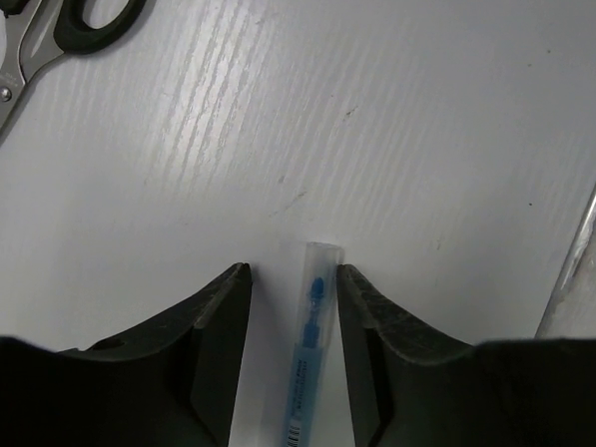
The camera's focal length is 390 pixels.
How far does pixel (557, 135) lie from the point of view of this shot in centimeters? Approximately 13.7 centimetres
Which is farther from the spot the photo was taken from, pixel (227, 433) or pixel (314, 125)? Pixel (314, 125)
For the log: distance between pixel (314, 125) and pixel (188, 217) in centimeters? Approximately 5.8 centimetres
